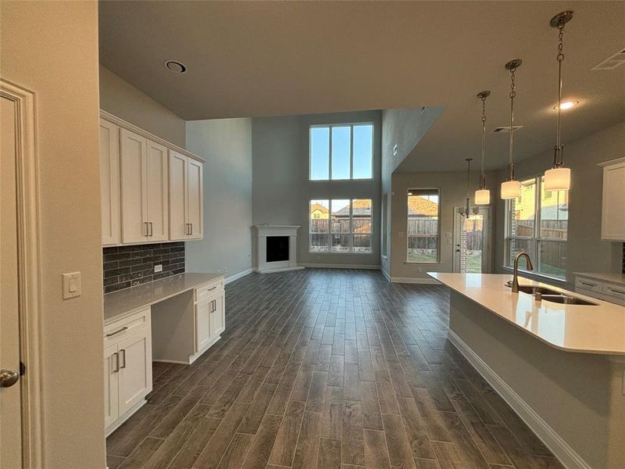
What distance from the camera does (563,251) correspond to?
4586mm

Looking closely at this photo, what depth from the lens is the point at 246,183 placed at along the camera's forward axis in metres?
8.46

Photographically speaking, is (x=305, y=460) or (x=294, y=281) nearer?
(x=305, y=460)

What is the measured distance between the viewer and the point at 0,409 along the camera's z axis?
1023mm

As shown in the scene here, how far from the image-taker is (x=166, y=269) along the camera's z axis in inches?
129

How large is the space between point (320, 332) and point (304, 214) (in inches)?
246

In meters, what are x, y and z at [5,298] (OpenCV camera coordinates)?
(-1.20, 0.25, 1.04)

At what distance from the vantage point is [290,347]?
3.25 metres

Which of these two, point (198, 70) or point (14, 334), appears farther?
point (198, 70)

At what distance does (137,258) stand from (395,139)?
6.03 metres

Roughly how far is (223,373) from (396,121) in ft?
20.6

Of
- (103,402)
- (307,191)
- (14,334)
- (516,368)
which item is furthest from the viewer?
(307,191)

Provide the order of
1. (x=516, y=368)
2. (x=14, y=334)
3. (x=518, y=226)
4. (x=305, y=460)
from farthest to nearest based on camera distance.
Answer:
(x=518, y=226)
(x=516, y=368)
(x=305, y=460)
(x=14, y=334)

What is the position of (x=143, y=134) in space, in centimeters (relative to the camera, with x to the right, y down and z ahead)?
(-158, -93, 248)

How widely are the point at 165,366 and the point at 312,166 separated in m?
8.02

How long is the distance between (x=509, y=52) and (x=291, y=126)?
8126 millimetres

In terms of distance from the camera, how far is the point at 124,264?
2.64 m

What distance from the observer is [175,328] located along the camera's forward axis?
2850mm

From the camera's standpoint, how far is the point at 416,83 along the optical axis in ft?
8.47

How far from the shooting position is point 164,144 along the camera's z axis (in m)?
2.78

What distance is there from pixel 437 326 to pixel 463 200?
4.03 m

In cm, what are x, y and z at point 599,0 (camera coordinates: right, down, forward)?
(173, -141, 161)
